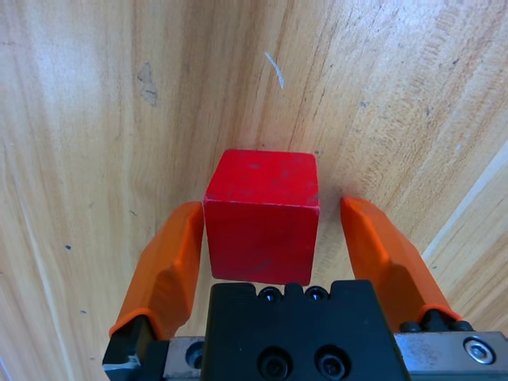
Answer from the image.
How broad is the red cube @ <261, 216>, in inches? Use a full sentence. A grasp on the red cube @ <261, 216> requires a jaw opening of about 1.5 in.
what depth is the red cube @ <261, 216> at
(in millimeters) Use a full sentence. Seen from the camera, the red cube @ <261, 216> lies at a depth of 104 mm.
